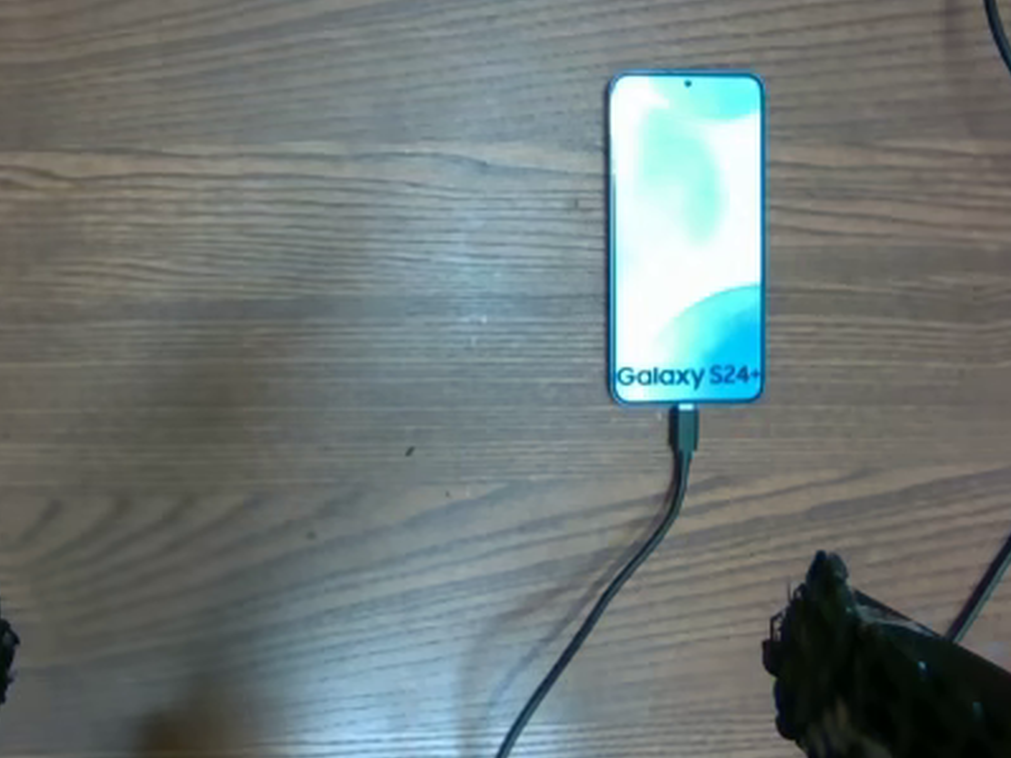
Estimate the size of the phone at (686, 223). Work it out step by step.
True span ≈ 15.7 cm
Opposite edges: (685, 71), (688, 401)
Span in the image = √((688 − 685)² + (401 − 71)²) = 330 px
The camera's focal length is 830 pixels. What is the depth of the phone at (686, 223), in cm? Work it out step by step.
Distance from the camera = focal length × true span ÷ span in the image = 830 × 15.7 ÷ 330 = 39.5 cm
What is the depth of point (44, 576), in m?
0.39
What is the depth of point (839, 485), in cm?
41.1
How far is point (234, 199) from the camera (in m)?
0.39
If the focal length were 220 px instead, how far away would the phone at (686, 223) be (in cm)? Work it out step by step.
Distance from the camera = focal length × true span ÷ span in the image = 220 × 15.7 ÷ 330 = 10.5 cm
